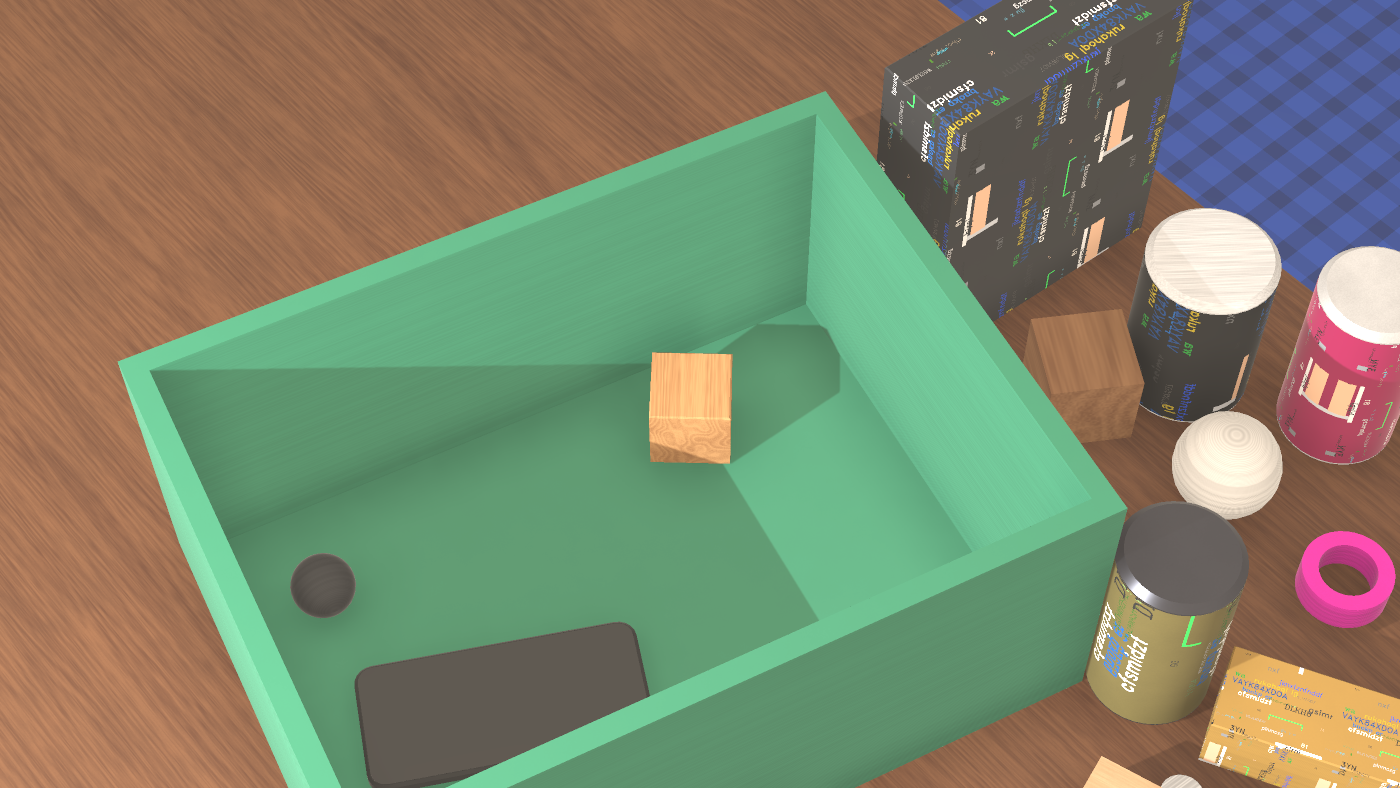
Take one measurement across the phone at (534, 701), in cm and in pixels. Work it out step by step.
Actual size: about 15.1 cm
Edges: (361, 733), (646, 681)
Size in pixels = sqrt((646 - 361)^2 + (733 - 681)^2) = 290 px
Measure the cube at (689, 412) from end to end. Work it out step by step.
Actual size: about 6.2 cm
Edges: (689, 462), (691, 353)
Size in pixels = sqrt((691 - 689)^2 + (462 - 353)^2) = 109 px
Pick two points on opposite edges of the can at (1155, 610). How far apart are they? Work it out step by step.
Actual size: about 6.2 cm
Edges: (1104, 597), (1228, 629)
Size in pixels = sqrt((1228 - 1104)^2 + (629 - 597)^2) = 128 px
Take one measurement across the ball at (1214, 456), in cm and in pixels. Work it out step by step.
Actual size: about 5.8 cm
Edges: (1178, 441), (1278, 485)
Size in pixels = sqrt((1278 - 1178)^2 + (485 - 441)^2) = 109 px
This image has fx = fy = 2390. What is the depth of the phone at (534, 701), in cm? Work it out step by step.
Depth = focal length * actual size / size in pixels = 2390 * 15.1 / 290 = 124.4 cm
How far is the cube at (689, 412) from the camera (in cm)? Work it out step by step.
Depth = focal length * actual size / size in pixels = 2390 * 6.2 / 109 = 135.9 cm
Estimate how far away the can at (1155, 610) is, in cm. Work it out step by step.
Depth = focal length * actual size / size in pixels = 2390 * 6.2 / 128 = 115.8 cm
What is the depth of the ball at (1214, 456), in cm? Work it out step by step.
Depth = focal length * actual size / size in pixels = 2390 * 5.8 / 109 = 127.2 cm
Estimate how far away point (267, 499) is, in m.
1.313
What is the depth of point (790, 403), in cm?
137.7
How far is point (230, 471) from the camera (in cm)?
127.8
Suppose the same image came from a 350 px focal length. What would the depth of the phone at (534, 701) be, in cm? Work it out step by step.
Depth = focal length * actual size / size in pixels = 350 * 15.1 / 290 = 18.2 cm
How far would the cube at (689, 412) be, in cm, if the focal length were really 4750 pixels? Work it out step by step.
Depth = focal length * actual size / size in pixels = 4750 * 6.2 / 109 = 270.2 cm
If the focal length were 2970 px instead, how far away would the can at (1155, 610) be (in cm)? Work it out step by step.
Depth = focal length * actual size / size in pixels = 2970 * 6.2 / 128 = 143.9 cm
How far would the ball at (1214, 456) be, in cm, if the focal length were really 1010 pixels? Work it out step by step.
Depth = focal length * actual size / size in pixels = 1010 * 5.8 / 109 = 53.7 cm
